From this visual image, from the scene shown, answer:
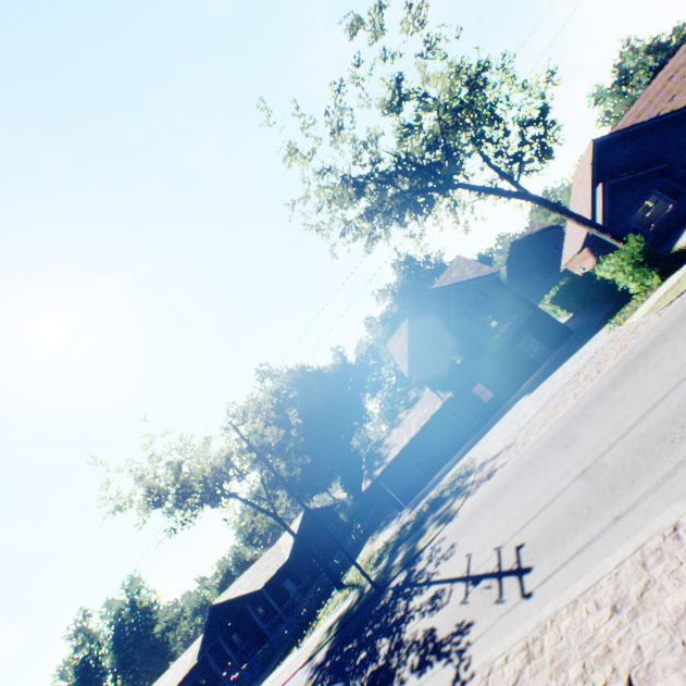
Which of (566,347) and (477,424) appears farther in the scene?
(477,424)

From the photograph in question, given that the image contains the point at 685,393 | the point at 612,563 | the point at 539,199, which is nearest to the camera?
the point at 612,563

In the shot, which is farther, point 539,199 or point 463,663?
point 539,199

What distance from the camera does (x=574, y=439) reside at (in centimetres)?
1127

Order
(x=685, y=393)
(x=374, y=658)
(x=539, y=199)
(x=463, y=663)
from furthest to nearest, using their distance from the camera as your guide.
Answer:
(x=539, y=199) → (x=374, y=658) → (x=685, y=393) → (x=463, y=663)

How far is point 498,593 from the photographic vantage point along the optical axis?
27.3 feet

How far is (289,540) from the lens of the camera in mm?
36532

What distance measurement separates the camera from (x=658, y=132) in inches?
926

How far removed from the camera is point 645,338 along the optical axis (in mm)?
12655

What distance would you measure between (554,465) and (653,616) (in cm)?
683

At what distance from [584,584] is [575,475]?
3.86 metres

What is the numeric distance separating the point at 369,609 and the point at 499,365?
18884 mm

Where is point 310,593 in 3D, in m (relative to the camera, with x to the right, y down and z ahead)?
(-3.04, 23.46, 32.50)

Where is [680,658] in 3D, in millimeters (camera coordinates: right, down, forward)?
(3968, 3711, 4092)

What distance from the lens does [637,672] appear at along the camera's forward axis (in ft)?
14.3

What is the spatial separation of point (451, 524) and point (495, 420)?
12005mm

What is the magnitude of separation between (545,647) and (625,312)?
17020mm

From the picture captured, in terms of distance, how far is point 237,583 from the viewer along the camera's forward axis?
1312 inches

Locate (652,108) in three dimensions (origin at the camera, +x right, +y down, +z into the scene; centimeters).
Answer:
(2314, -1752, 2615)

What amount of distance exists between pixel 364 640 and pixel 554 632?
10.5 meters

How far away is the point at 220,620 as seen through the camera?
31690 millimetres

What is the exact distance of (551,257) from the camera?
173 ft
